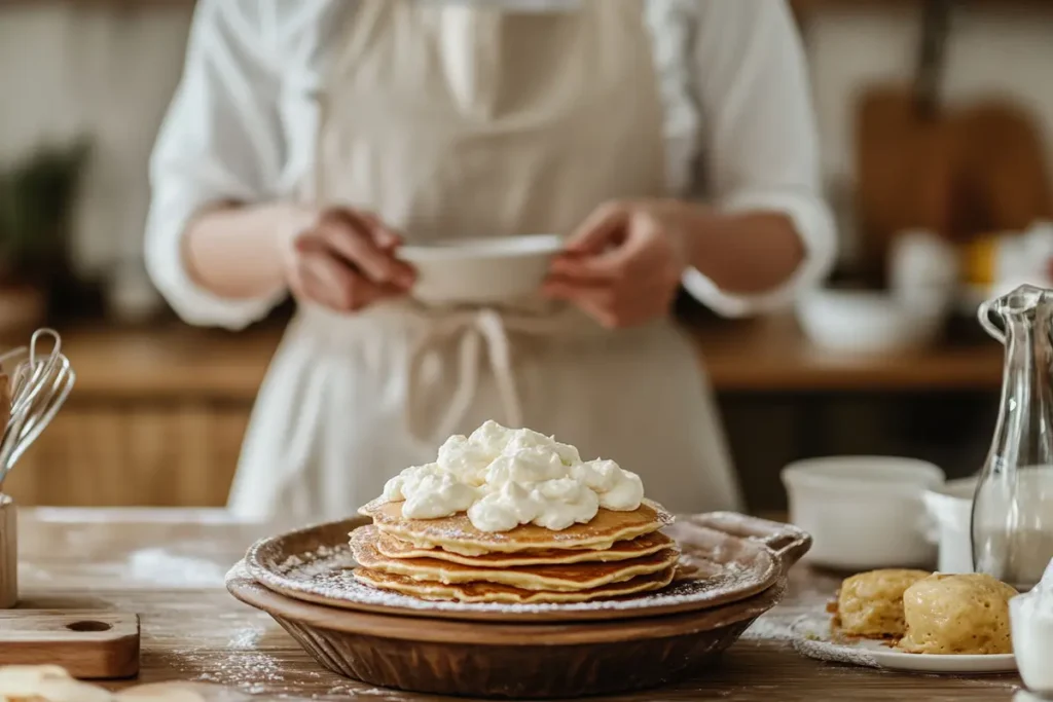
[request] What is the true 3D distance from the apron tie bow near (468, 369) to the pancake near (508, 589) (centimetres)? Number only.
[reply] 63.2
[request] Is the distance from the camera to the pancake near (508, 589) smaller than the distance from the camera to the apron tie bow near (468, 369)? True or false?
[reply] true
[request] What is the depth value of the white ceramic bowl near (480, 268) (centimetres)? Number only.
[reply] 161.9
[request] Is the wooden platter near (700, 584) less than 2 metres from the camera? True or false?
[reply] true
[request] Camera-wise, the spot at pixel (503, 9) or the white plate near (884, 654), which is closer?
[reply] white plate near (884, 654)
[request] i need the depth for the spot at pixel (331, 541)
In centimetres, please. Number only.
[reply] 139.0
